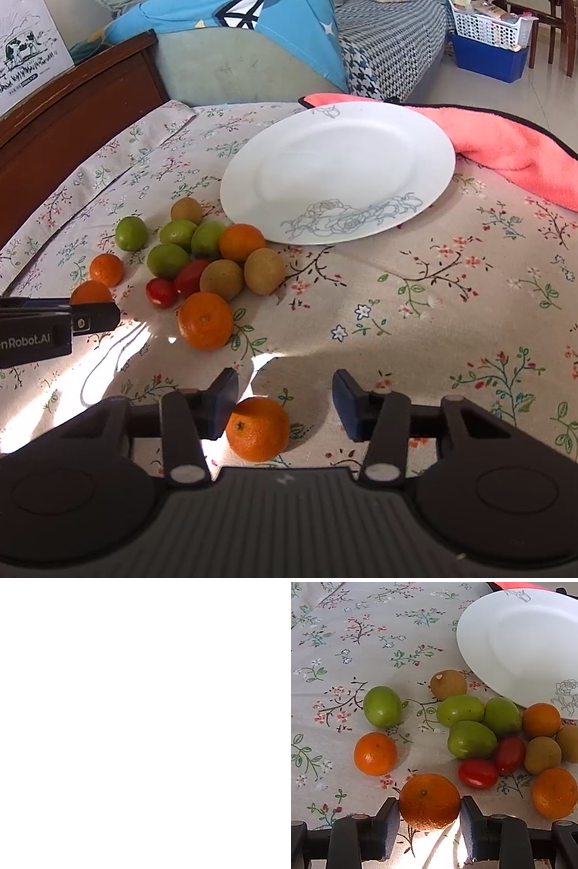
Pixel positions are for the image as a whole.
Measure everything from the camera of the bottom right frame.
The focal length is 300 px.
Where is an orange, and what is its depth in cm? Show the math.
Position in the image: (430, 801)
Edge pixels: (429, 773), (429, 830)
Apparent span = 830 - 773 = 57 px
Actual span ≈ 2.9 cm
Depth = focal length × actual span / apparent span = 300 × 2.9 / 57 = 15.3 cm
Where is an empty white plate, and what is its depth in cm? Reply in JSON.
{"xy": [547, 652], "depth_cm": 29.5}
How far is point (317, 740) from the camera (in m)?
0.228
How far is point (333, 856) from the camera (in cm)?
7.6
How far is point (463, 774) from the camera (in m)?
0.200
